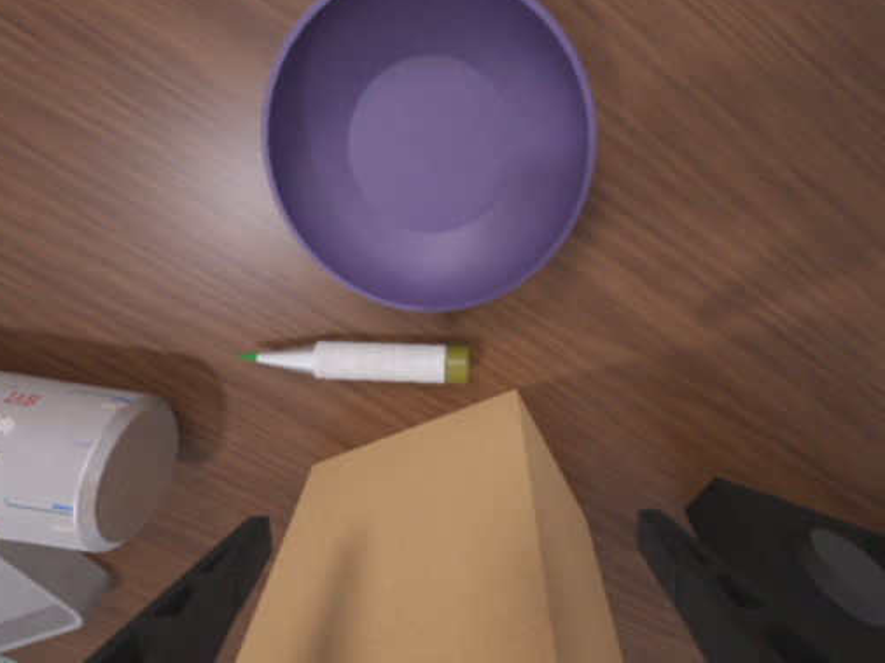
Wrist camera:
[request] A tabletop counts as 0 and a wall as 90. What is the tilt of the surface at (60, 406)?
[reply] 87°.
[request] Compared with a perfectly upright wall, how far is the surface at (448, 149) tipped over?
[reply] 90°.
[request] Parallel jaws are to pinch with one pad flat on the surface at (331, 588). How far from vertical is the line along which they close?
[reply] 90°.
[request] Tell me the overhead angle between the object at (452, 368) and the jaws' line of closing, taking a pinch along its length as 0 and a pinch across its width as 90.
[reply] 2°.
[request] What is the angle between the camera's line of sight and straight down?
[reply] 29°.
